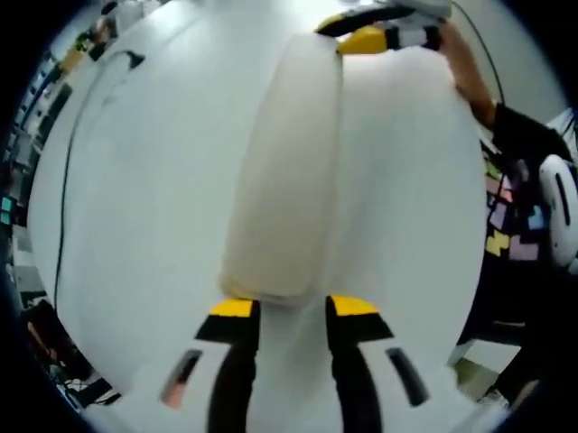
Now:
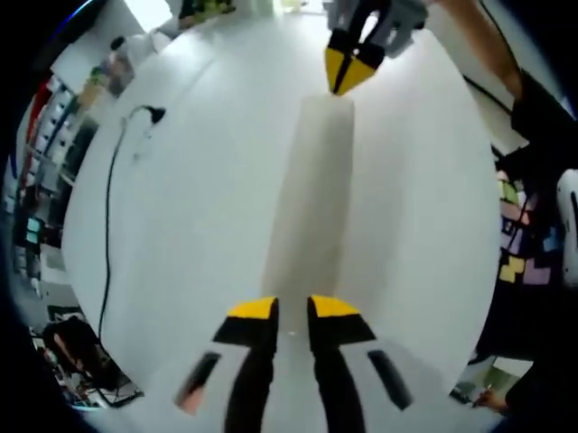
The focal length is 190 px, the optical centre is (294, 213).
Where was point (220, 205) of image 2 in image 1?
[185, 132]
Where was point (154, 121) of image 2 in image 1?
[132, 66]
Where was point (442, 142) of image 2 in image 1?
[429, 102]
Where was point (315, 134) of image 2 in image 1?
[299, 72]
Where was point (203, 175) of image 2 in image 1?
[172, 106]
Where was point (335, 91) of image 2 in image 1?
[326, 31]
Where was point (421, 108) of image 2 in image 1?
[408, 72]
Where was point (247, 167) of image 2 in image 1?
[221, 96]
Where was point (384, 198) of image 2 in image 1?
[370, 134]
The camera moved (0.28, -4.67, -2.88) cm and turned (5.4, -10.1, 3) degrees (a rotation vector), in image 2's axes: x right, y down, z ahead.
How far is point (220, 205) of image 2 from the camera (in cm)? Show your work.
Same point in image 1: (185, 132)
Lens distortion: too large to triangulate
Estimated depth ≈ 19.4 cm
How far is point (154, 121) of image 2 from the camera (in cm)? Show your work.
Same point in image 1: (132, 66)
Lens distortion: too large to triangulate
Estimated depth ≈ 26.0 cm
